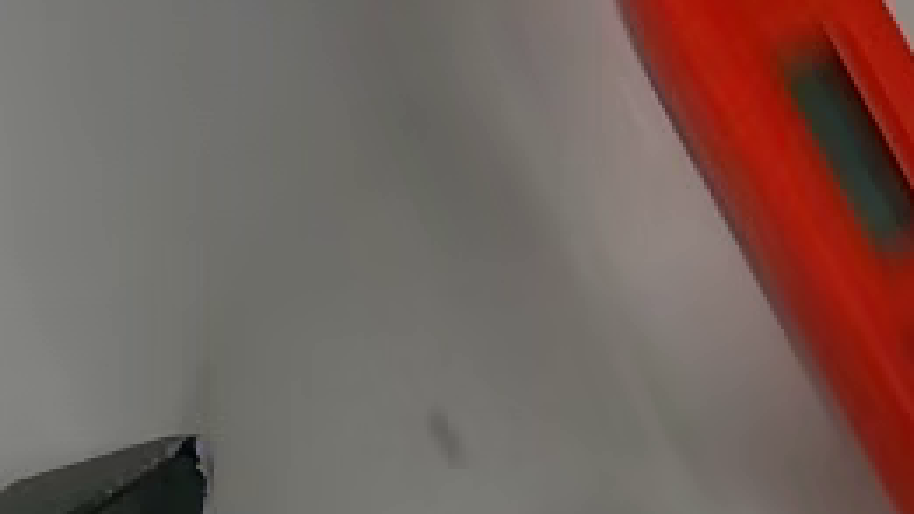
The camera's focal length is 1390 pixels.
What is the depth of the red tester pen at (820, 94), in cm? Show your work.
True size ~ 1.7 cm
Endpoints: (699, 162), (904, 49)
Apparent size = sqrt((904 - 699)**2 + (162 - 49)**2) = 234 px
Distance from the camera = focal length * true size / apparent size = 1390 * 1.7 / 234 = 10.1 cm
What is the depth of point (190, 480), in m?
0.101
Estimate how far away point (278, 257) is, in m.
0.105
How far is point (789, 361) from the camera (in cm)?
11.6
